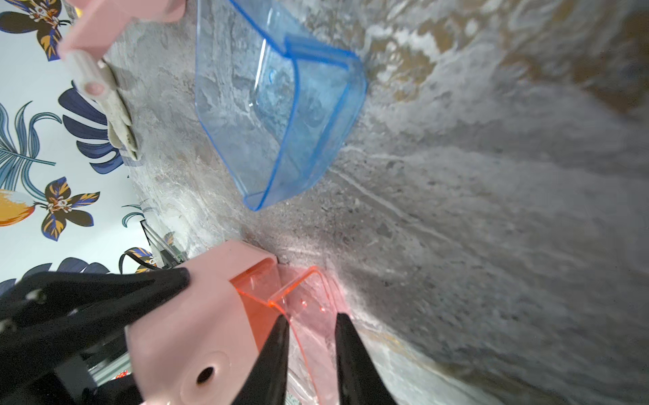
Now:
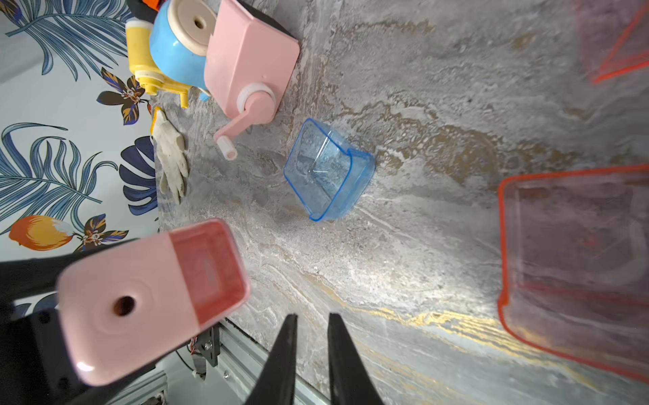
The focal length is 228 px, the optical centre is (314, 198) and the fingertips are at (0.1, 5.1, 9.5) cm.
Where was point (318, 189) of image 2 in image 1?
[270, 139]
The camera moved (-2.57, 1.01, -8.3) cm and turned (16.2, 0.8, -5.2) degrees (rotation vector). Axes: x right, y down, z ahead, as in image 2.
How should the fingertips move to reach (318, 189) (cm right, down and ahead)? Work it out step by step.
Match in image 1: (270, 139)
Lens distortion: small
Corrected for the turn = (270, 139) rotated by (-16.2, -0.8, 5.2) degrees = (271, 201)
Parallax in x = 271 - 318 = -47 px
Pixels from centre = 271 - 314 = -43 px
Depth = (focal length * move right - pixels from centre * move ahead) / parallax = (228 * (-2.57) - (-43) * (-8.3)) / (-47) = (-585.96 - 356.9) / (-47) = -942.86 / (-47) = 20.1 cm
Right of the camera = (x - centre x) * depth / focal length = (318 - 314) * 20.1 / 228 = 0.4 cm
Down from the camera = (y - centre y) * depth / focal length = (189 - 198) * 20.1 / 228 = -0.8 cm
Offset = (right, down, depth) - fingertips = (0.4, -0.8, 20.1) - (0.1, 5.1, 9.5) = (0.3, -5.9, 10.6) cm
Between the fingers? no
